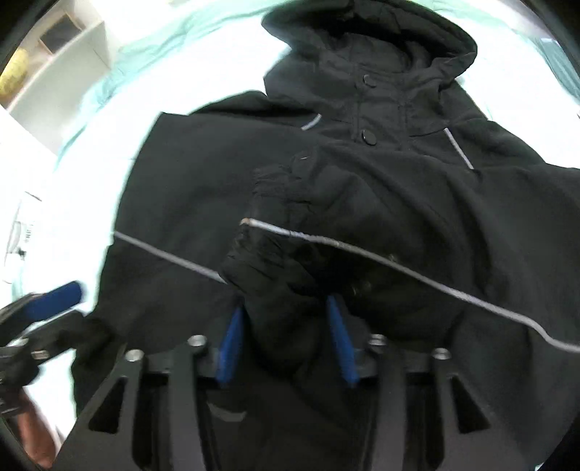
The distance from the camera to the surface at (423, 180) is 10.8 centimetres.
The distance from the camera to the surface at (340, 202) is 10.0 centimetres.
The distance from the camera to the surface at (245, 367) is 11.0 centimetres.
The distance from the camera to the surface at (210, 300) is 14.1 centimetres.
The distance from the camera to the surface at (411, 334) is 10.3 centimetres.
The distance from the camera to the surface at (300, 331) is 10.5 centimetres.
